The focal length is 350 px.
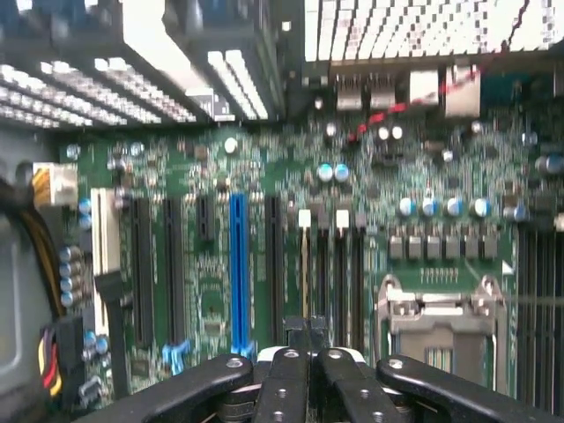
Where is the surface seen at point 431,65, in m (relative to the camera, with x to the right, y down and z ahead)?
(0.074, -0.074, 0.169)

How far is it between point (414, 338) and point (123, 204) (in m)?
0.189

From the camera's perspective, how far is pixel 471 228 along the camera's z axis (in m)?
0.199

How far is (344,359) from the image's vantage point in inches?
4.16

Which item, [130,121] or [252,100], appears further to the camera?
[130,121]

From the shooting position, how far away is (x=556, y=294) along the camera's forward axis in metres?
0.195

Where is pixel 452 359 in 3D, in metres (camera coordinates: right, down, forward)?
(0.100, 0.084, 0.200)

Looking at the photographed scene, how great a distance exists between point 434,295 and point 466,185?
66mm

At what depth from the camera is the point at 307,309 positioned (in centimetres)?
20.7

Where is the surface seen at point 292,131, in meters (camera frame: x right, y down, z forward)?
(0.007, -0.050, 0.205)

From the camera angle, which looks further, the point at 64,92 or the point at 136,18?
the point at 64,92

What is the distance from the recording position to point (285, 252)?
208 millimetres

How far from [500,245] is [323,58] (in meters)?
0.144

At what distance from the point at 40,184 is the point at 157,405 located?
16.3 centimetres

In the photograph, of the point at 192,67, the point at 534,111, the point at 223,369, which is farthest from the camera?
the point at 534,111

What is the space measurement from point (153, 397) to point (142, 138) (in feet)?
0.555

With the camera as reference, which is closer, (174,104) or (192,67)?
(192,67)

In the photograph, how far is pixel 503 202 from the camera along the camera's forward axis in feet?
0.647

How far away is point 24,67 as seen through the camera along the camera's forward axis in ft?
0.389

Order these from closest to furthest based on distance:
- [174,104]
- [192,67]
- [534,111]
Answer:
[192,67] → [174,104] → [534,111]

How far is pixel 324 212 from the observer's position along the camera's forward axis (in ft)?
0.635

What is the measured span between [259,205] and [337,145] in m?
0.058

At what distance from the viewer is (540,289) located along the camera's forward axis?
19.5cm
